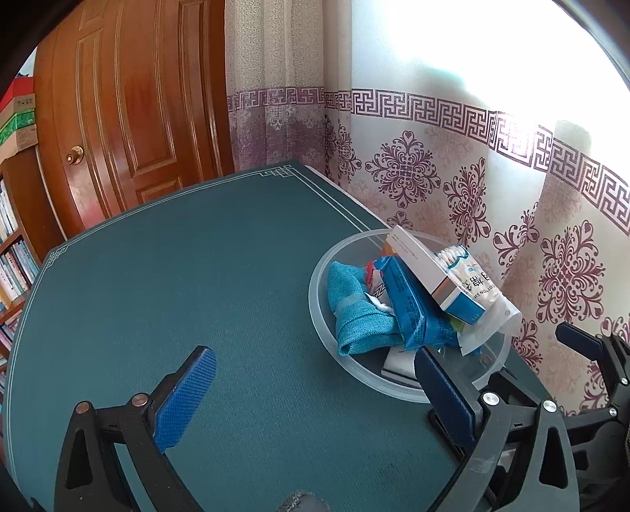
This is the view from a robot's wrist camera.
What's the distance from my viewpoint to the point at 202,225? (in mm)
382 mm.
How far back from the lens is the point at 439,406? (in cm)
7.7 cm.
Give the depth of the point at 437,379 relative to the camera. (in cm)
8.3 cm.
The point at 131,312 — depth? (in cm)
24.8 cm.
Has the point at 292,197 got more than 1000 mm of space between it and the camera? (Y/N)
N.
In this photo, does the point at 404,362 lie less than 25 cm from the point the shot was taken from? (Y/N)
Y.
